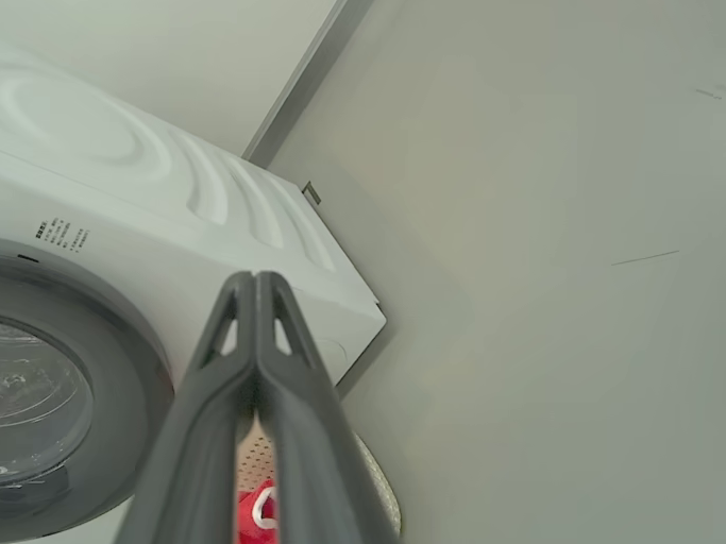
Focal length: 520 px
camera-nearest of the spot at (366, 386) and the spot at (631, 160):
spot at (631, 160)
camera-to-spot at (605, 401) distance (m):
0.516
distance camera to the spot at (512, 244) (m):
0.651
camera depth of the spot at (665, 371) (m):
0.492
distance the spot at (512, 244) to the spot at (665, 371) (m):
0.211
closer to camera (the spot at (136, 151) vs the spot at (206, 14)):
spot at (136, 151)
